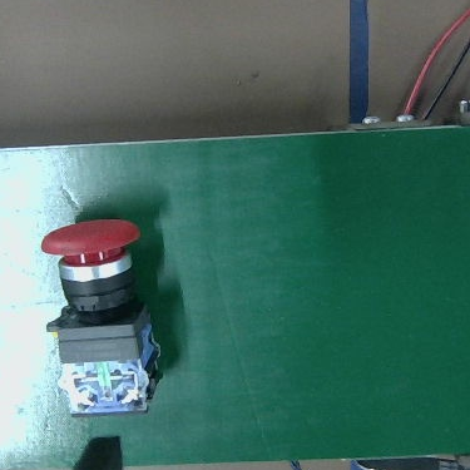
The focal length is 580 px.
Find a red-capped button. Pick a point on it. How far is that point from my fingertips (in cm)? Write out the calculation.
Where the fingertips would meet: pixel (296, 446), depth ≈ 16.0 cm
Red-capped button: pixel (93, 242), depth ≈ 23.2 cm
Ahead = object depth − fingertip depth = 23.2 − 16.0 = 7.2 cm
Right of the fingertips ≈ -7.5 cm
Down from the fingertips ≈ -5.5 cm
Total distance = √(ahead² + right² + down²) = √(7.2² + (-7.5)² + (-5.5)²) = 11.8 cm
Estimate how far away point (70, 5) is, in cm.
30.7
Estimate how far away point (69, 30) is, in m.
0.310
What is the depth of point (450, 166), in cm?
25.1
